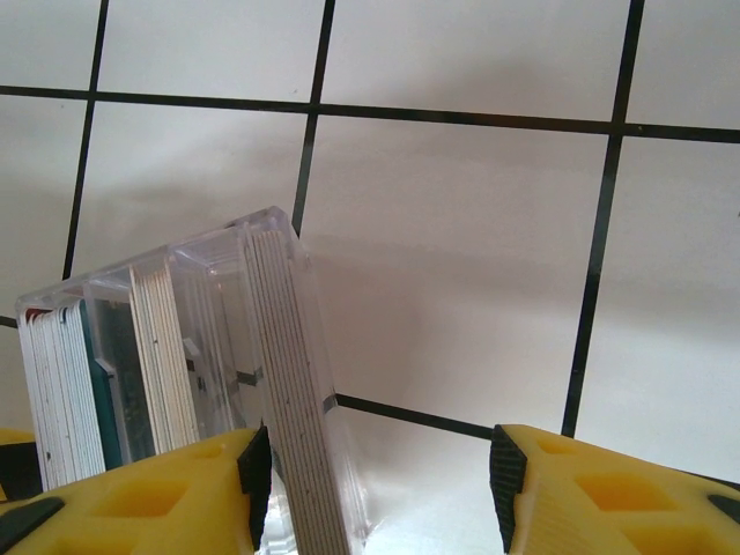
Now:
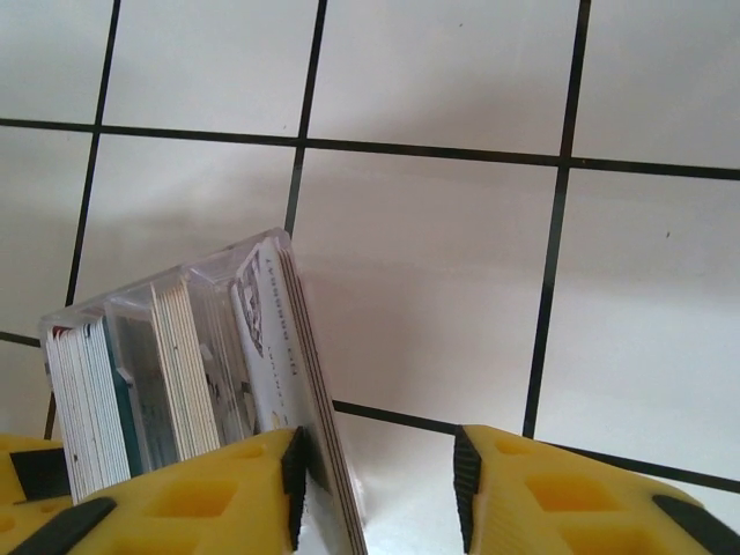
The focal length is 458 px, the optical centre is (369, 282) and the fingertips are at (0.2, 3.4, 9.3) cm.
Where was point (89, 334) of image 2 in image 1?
[65, 320]
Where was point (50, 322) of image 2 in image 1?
[28, 303]
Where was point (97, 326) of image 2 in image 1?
[74, 311]
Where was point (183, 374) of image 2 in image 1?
[162, 368]
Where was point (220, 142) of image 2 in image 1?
[223, 109]
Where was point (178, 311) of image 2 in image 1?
[159, 299]
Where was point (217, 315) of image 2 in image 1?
[210, 301]
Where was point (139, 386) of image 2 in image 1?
[122, 377]
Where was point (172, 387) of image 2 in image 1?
[150, 383]
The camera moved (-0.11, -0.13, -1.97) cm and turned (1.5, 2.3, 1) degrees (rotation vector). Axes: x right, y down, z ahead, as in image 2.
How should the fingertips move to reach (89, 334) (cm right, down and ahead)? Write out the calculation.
Same point in image 1: (65, 320)
Lens distortion: small
Corrected for the turn = (65, 320) rotated by (-1.5, -2.3, -1) degrees = (38, 339)
Shift in x = 38 − 89 = -51 px
Pixels from centre = 38 − 369 = -331 px
Depth = (focal length × move right − pixels from centre × move ahead) ÷ shift = (458 × (-0.11) − (-331) × (-1.97)) ÷ (-51) = (-50.38 − 652.07) ÷ (-51) = -702.45 ÷ (-51) = 13.8 cm
Right of the camera = (x − centre x) × depth ÷ focal length = (89 − 369) × 13.8 ÷ 458 = -8.4 cm
Down from the camera = (y − centre y) × depth ÷ focal length = (334 − 282) × 13.8 ÷ 458 = 1.6 cm
From the fingertips = (right, down, depth) − fingertips = (-8.4, 1.6, 13.8) − (0.2, 3.4, 9.3) = (-8.6, -1.8, 4.5) cm
Would closing now pinch that exact spot? no
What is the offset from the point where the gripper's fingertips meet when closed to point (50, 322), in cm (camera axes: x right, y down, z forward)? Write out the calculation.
Same point in image 1: (28, 303)
Lens distortion: small
Corrected for the turn = (28, 303) rotated by (-1.5, -2.3, -1) degrees = (-2, 322)
Shift in x = -2 − 50 = -52 px
Pixels from centre = -2 − 369 = -371 px
Depth = (focal length × move right − pixels from centre × move ahead) ÷ shift = (458 × (-0.11) − (-371) × (-1.97)) ÷ (-52) = (-50.38 − 730.87) ÷ (-52) = -781.25 ÷ (-52) = 15.0 cm
Right of the camera ≈ -10.6 cm
Down from the camera ≈ 1.3 cm
From the fingertips = (right, down, depth) − fingertips = (-10.6, 1.3, 15.0) − (0.2, 3.4, 9.3) = (-10.8, -2.1, 5.7) cm
Would closing now pinch that exact spot? no
